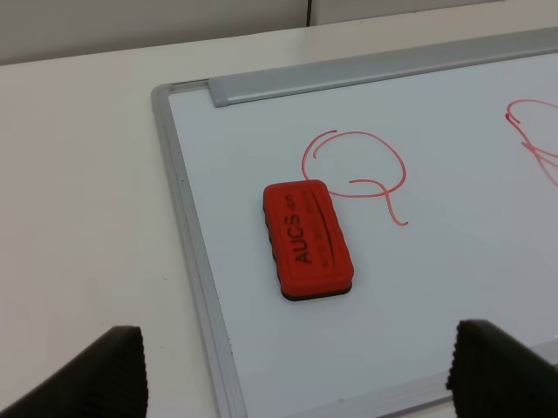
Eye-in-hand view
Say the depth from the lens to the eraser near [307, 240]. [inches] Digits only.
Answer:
17.0
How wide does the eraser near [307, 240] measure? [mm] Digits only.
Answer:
59
